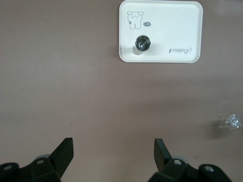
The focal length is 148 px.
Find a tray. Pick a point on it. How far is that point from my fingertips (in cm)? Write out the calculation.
Where the fingertips would meet: at (113, 148), depth ~ 16.4 cm
Tray: at (178, 27), depth ~ 55.1 cm
Forward = object depth - fingertip depth = 55.1 - 16.4 = 38.7 cm
Right of the fingertips ~ 22.0 cm
Down from the fingertips ~ -31.0 cm
Straight-line distance = sqrt(forward**2 + right**2 + down**2) = sqrt(38.7**2 + 22.0**2 + (-31.0)**2) = 54.2 cm
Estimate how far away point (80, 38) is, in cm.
54.4
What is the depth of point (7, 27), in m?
0.53
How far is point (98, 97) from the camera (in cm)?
57.2
